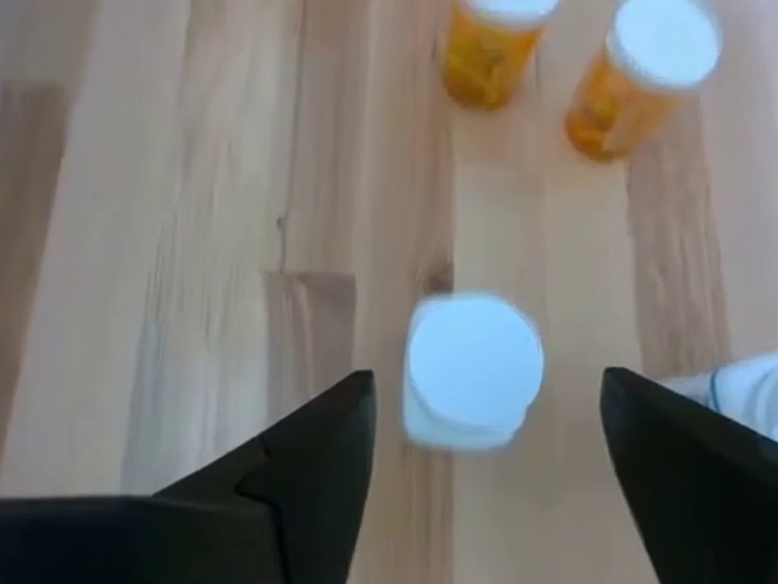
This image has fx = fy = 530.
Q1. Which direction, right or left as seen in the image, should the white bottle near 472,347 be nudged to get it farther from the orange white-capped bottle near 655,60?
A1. left

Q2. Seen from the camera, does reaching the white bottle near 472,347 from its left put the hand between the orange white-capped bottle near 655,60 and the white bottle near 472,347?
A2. no

